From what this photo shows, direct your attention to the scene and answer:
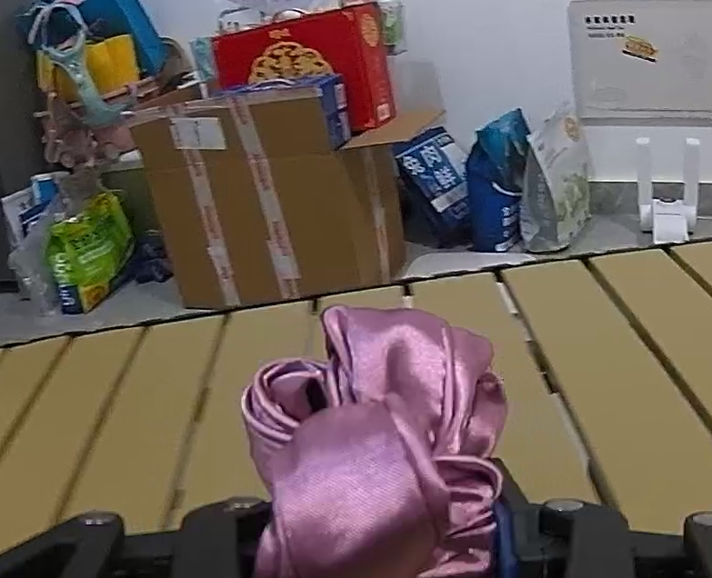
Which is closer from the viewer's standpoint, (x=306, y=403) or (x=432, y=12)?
(x=306, y=403)

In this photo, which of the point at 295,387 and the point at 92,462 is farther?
the point at 92,462

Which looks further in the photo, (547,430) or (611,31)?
(611,31)

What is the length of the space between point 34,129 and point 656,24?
72.54 inches

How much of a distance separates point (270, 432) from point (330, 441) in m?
0.04

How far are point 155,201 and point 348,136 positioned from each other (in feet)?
1.60

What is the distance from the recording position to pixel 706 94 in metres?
1.52

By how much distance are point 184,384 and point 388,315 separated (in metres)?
0.24

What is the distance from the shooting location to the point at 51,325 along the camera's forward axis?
5.658 ft

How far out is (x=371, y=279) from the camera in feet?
4.89

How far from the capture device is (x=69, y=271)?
171.9 centimetres

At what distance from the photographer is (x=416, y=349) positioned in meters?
0.14

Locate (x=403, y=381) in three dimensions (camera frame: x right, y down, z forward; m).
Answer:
(0.010, 0.019, 0.140)

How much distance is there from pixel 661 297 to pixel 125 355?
32.5 cm

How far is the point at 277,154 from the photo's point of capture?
4.469 ft

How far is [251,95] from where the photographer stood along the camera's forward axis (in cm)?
131.2

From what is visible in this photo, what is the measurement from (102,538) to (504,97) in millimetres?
1783

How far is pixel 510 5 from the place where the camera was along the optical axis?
1620 mm

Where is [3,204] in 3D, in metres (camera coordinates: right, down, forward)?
(-1.058, -0.260, 1.823)

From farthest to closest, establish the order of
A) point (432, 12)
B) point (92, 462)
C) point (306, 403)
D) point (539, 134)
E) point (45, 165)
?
point (45, 165) > point (432, 12) > point (539, 134) > point (92, 462) > point (306, 403)

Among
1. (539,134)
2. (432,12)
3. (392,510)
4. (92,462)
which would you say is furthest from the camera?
(432,12)

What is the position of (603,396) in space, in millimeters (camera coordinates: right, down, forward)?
(112, 49, 290)

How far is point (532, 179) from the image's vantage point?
152.0cm
